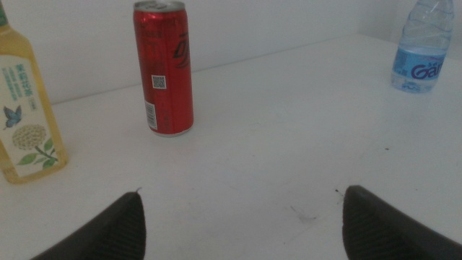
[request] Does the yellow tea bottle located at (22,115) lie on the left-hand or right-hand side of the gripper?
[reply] left
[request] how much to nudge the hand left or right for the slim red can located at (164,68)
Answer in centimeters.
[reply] 7.4 cm left
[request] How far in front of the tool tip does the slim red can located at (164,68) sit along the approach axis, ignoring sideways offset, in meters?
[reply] 0.248 m
